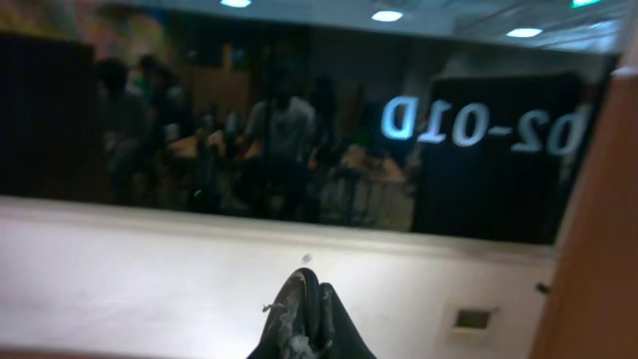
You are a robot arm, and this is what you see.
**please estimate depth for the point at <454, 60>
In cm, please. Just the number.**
64.6

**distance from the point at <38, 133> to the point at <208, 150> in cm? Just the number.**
36.6

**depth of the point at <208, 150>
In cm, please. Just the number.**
70.5

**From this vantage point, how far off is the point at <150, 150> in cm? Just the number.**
70.6

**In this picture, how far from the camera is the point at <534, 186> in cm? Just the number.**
71.7

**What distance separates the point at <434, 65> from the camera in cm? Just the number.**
64.9

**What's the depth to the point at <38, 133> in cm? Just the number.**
69.0

